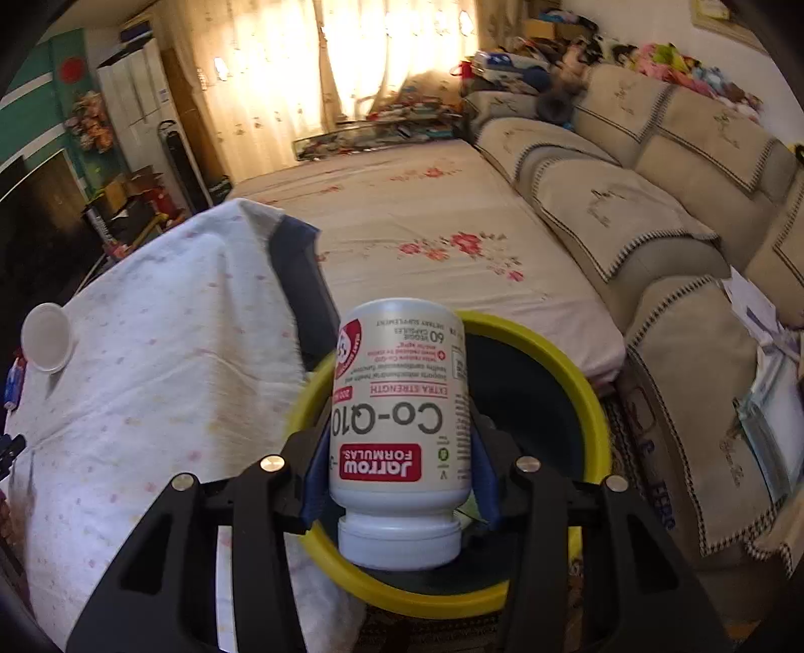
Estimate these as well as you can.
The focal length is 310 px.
Input: Which is nearer to the camera, would you say: the floral-sheeted bed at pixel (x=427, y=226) or the beige sofa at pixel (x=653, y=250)?
Output: beige sofa
Input: Please check if the white pill bottle's width goes beyond 10 cm. (yes/no)
Output: No
Input: Given the yellow-rimmed bin and the white pill bottle, return the one farther from the camera.
Output: yellow-rimmed bin
